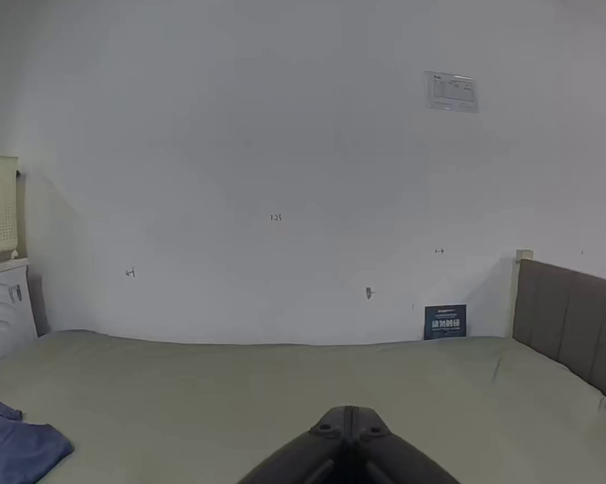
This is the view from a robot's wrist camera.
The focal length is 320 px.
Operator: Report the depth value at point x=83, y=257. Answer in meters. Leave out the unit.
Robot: 1.238
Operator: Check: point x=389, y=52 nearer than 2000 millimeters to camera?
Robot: Yes.
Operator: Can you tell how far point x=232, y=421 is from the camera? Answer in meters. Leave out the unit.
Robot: 0.642
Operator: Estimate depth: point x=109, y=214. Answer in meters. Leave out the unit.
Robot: 1.212
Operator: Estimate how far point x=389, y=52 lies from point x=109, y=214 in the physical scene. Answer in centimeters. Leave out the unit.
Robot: 130.9
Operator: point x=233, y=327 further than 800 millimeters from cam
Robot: Yes.
